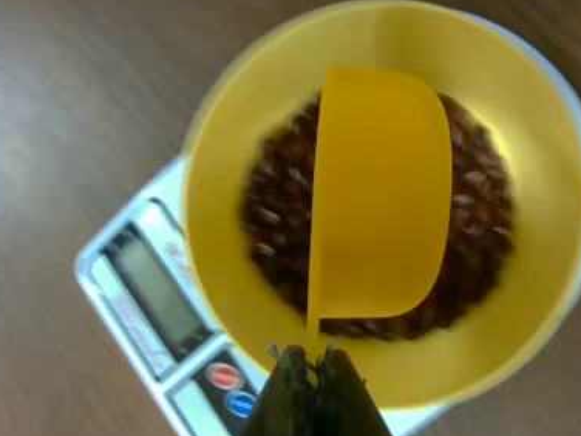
State the distance between the gripper fingertips and the scale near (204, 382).
~14.6 cm
Would the small pale yellow bowl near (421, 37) remain out ahead of the end effector after it moves 20 cm forward? Answer yes or no.
No
Along the approach axis only, how far from the fingertips to the scoop?
~2.2 cm
How far do the fingertips need to slide left or right to match up with the small pale yellow bowl?
Right 3.1 cm
What's the lateral misalignment of the scoop relative to the jaws?
Right 1.2 cm
